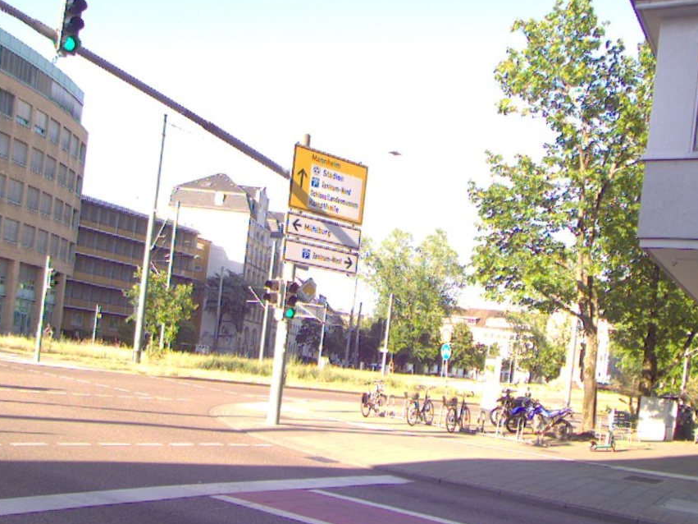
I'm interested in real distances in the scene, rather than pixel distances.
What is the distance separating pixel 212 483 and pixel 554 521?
454cm

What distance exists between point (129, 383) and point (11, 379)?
4818mm

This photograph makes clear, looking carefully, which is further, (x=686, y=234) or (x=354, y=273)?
(x=354, y=273)

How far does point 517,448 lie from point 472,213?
985cm

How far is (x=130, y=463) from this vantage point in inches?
383

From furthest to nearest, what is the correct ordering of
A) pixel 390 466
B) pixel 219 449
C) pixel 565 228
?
pixel 565 228 → pixel 390 466 → pixel 219 449

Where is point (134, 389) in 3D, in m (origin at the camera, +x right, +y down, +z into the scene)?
(-6.13, 3.50, 22.74)

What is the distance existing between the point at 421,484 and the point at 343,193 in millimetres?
8067

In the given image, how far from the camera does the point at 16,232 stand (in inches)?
3015

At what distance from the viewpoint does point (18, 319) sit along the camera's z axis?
78688mm

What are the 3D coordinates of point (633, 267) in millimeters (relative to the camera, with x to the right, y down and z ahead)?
(12200, 288, 35064)

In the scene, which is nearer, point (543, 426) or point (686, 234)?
point (686, 234)

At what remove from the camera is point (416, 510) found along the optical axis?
9398 mm

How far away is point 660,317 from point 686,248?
25128 millimetres

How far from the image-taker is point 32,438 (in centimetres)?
1074

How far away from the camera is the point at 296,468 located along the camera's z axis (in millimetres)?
11757

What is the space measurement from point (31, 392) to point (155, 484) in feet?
34.0

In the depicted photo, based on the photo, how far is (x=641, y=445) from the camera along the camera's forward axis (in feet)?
88.1

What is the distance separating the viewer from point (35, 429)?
1168 centimetres

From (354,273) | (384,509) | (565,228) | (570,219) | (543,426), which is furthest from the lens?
(565,228)

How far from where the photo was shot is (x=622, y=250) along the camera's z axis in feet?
106

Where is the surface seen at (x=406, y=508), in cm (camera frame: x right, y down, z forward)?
(69, 283, 940)

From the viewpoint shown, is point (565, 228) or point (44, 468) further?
point (565, 228)
